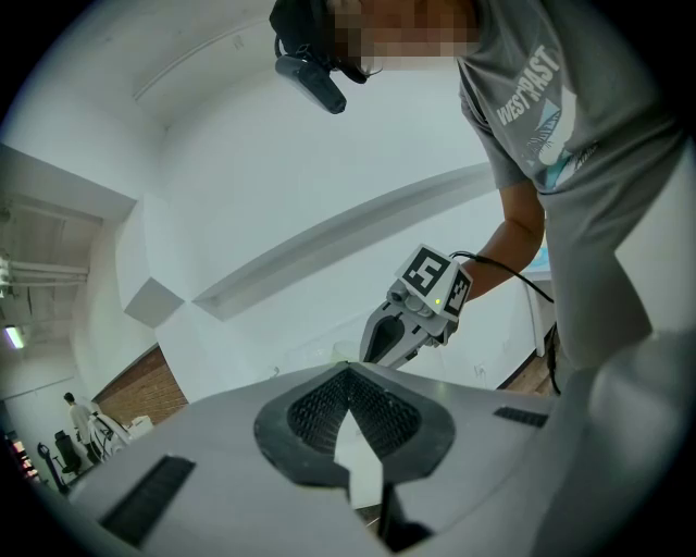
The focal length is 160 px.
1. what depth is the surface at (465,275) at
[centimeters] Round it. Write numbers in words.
eighteen centimetres
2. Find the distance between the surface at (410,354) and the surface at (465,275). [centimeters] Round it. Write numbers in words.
thirteen centimetres
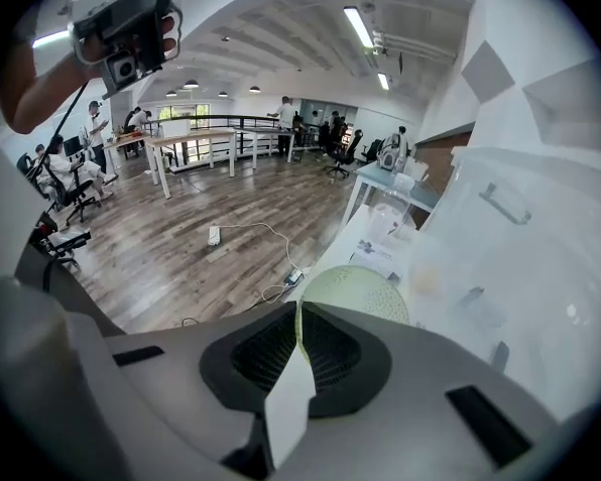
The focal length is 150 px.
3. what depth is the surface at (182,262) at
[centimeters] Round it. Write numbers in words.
one hundred five centimetres
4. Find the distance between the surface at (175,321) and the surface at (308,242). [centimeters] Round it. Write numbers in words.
one hundred twenty-three centimetres
